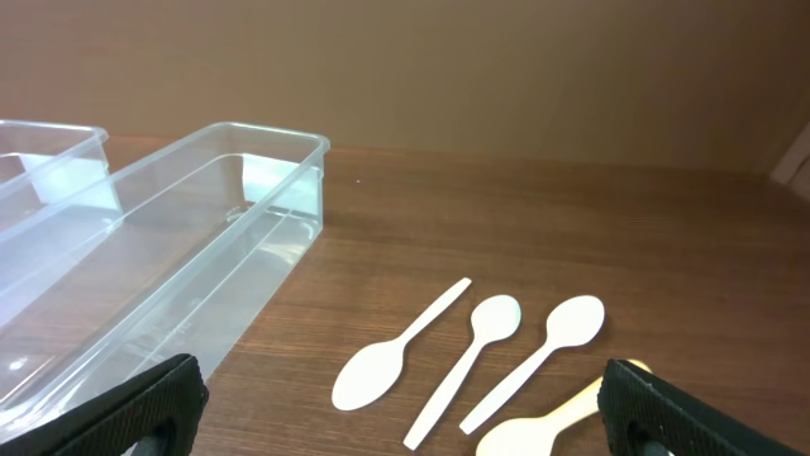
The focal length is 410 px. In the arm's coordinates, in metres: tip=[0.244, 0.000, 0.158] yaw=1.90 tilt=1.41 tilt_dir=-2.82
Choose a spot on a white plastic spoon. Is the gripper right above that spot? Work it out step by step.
White plastic spoon: at (575, 321)
Going straight down, the gripper lands: below the image
Gap right in the image ≈ 0.152 m
Gap up in the image ≈ 0.178 m
Image right, in the arm's axes = (cos(yaw), sin(yaw)) = (cos(1.90), sin(1.90)) = (-0.323, 0.946)
Image up, in the arm's axes = (-sin(yaw), cos(yaw)) = (-0.946, -0.323)
Move = gap right × image right + gap up × image up = 0.152 × (-0.323, 0.946) + 0.178 × (-0.946, -0.323) = (-0.217, 0.086) m
Goal = tip + move = (0.244, 0.000) + (-0.217, 0.086) = (0.027, 0.086) m
Length of the move = √((-0.217)² + 0.086²) = 0.233 m
Lined up (within 0.02 m)? 0.233 ≥ 0.02, so no
